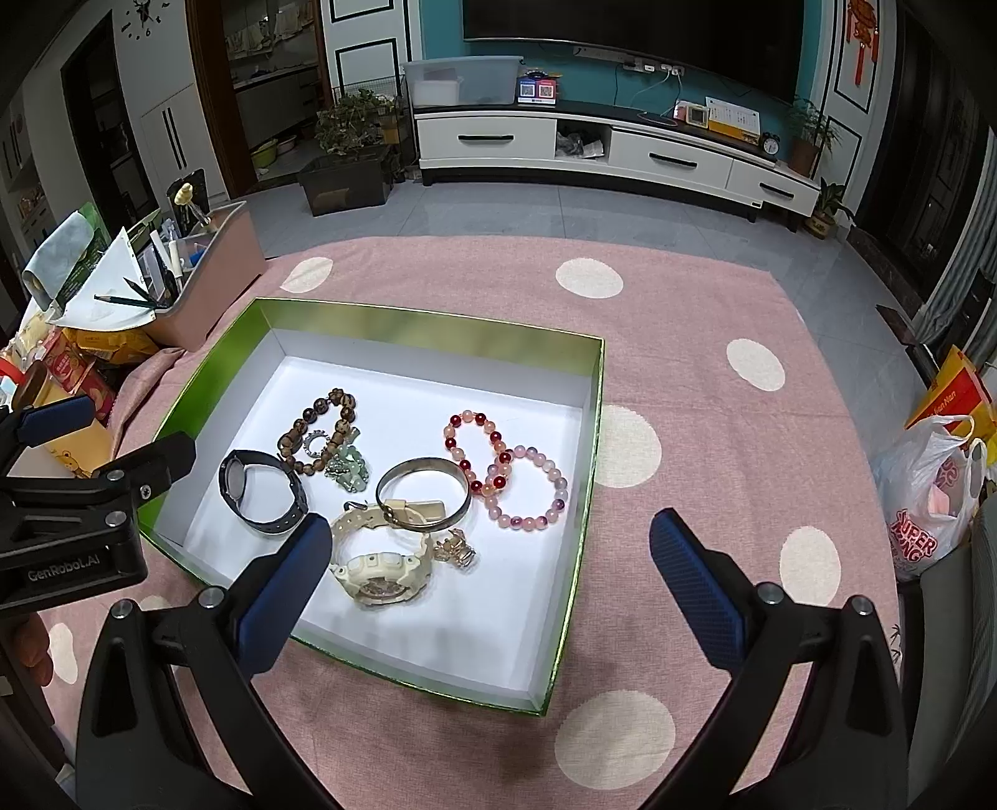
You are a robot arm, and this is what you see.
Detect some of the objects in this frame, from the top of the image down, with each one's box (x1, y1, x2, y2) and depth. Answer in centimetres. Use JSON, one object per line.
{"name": "pink storage box", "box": [144, 201, 265, 352], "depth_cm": 36.3}
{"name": "green box", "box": [140, 299, 604, 715], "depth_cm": 19.1}
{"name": "brown bead bracelet", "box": [277, 388, 356, 476], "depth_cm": 26.1}
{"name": "pink bead bracelet", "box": [443, 410, 512, 498], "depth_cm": 23.6}
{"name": "pink bead bracelet", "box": [484, 445, 568, 532], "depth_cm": 24.7}
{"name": "black smart band", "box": [219, 450, 308, 535], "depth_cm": 22.4}
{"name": "metal bangle", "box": [375, 457, 472, 533], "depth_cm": 25.0}
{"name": "beige wristwatch", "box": [330, 500, 475, 605], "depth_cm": 17.6}

